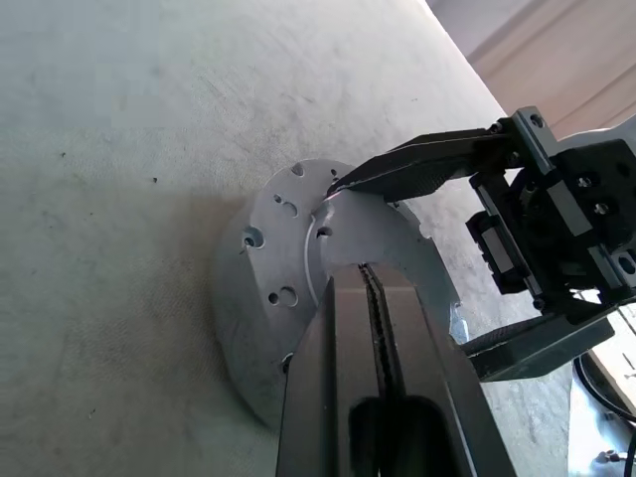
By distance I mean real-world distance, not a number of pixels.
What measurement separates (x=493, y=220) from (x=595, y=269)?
0.03 meters

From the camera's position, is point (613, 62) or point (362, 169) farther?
point (613, 62)

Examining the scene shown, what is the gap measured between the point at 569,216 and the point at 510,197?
19mm

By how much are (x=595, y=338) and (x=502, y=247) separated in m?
0.04

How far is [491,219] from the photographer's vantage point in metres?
0.13

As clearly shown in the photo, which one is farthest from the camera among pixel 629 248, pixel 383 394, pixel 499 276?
pixel 499 276

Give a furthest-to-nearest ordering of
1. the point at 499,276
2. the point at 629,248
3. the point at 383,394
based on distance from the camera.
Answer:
the point at 499,276
the point at 629,248
the point at 383,394

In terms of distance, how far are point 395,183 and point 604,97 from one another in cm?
127.0

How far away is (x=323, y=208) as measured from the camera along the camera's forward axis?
117mm

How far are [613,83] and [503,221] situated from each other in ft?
4.11

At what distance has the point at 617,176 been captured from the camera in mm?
101

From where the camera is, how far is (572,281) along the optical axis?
0.11m

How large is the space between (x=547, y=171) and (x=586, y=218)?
0.69 inches

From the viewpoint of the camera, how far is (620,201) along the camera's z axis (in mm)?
99

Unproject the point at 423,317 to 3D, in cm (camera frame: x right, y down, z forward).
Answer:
(1.5, 1.1, 5.6)

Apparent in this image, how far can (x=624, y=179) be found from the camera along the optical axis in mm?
99

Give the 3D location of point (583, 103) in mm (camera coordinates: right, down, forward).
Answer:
(747, -391, 1079)

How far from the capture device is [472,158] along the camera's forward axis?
0.393 feet

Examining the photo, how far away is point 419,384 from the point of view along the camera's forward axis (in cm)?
4.8

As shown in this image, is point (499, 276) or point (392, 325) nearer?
point (392, 325)

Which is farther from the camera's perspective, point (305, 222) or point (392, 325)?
point (305, 222)

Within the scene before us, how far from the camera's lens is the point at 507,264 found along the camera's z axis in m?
0.12

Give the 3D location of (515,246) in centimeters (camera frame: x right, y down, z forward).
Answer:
(6.1, 0.1, 12.0)
